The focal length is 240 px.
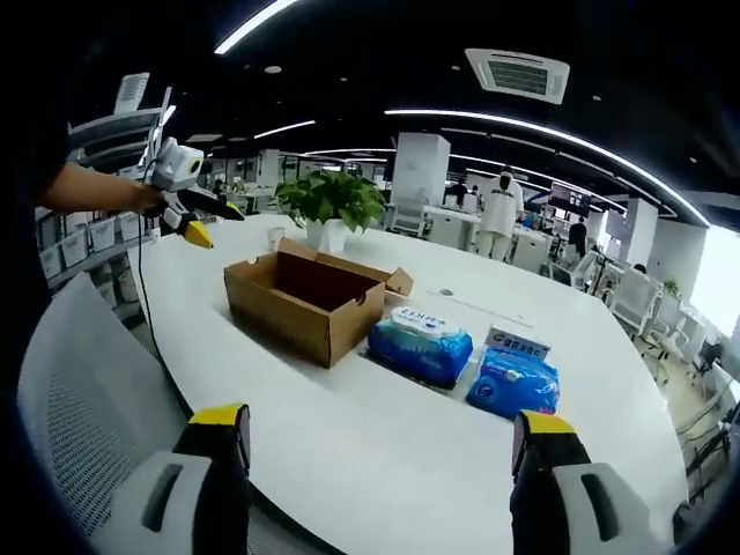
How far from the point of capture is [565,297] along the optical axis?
2.481 feet

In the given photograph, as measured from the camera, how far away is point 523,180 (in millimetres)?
4901

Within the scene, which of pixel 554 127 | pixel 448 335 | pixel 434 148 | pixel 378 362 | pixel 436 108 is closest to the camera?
pixel 448 335

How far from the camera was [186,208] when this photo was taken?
0.290 meters

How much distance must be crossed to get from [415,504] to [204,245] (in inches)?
15.25

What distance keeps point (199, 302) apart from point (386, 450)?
50.4cm

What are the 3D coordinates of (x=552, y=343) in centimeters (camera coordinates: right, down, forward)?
(38.8, 10.5, 45.6)

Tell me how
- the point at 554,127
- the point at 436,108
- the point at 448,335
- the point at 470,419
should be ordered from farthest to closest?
the point at 436,108, the point at 554,127, the point at 448,335, the point at 470,419

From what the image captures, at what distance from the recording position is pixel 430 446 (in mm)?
239

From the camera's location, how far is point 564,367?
1.248 ft

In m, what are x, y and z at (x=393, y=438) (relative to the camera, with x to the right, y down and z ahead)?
(0.013, 0.161, 0.247)

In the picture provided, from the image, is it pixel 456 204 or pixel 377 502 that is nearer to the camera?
pixel 377 502

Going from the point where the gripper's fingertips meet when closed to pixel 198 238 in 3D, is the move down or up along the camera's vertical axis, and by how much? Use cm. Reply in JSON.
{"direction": "up", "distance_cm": 13.4}

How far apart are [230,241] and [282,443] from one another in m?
1.019

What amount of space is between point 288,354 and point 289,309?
0.076 metres

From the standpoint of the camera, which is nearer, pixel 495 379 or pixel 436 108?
pixel 495 379

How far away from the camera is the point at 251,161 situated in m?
5.092

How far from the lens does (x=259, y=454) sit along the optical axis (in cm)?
19.7

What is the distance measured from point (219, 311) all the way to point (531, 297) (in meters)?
0.877

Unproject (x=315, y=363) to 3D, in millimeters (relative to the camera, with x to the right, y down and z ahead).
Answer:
(-101, 99, 348)

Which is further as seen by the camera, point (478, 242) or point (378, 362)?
point (478, 242)

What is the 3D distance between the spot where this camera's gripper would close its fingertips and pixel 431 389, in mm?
221

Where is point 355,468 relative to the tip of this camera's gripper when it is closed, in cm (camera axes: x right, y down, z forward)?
(-3.9, 12.1, 7.9)

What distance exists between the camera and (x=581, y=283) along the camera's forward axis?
7.437 ft

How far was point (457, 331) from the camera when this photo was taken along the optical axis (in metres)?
0.350

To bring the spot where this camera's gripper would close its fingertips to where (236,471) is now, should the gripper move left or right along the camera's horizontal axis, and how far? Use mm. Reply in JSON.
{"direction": "left", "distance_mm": 63}

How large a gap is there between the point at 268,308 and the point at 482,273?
0.754 meters
